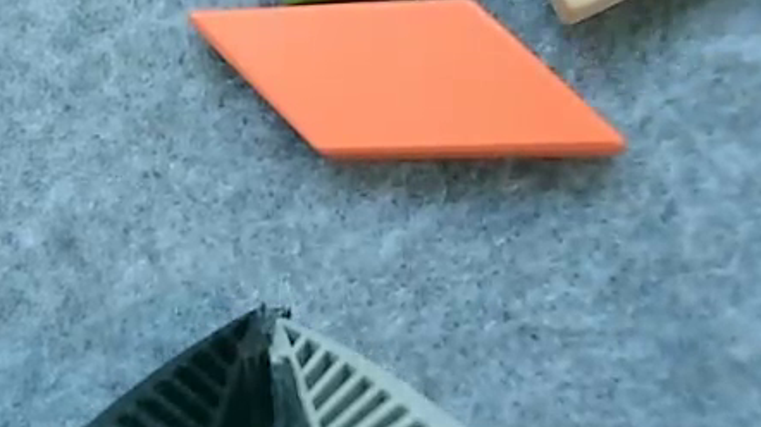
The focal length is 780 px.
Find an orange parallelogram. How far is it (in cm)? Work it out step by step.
Position in the image: (420, 78)
Endpoints: (408, 0), (408, 157)
Size in pixels = 157 - 0 = 157 px
Physical size ≈ 2.5 cm
Distance from the camera = focal length × physical size / size in pixels = 780 × 2.5 / 157 = 12.4 cm
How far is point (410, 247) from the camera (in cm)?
13.3
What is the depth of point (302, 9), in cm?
12.9
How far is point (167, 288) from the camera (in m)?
0.14
